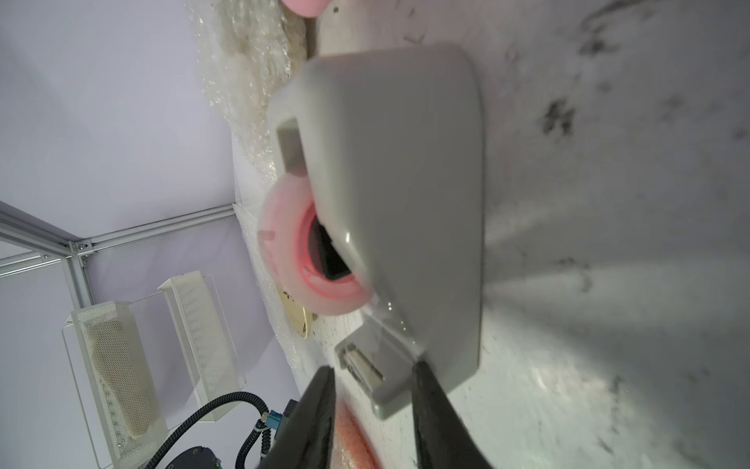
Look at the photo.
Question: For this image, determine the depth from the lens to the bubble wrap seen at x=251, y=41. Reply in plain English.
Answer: Estimated at 143 mm.

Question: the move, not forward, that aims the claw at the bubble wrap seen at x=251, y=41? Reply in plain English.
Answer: I'd say 66 mm left and 110 mm up.

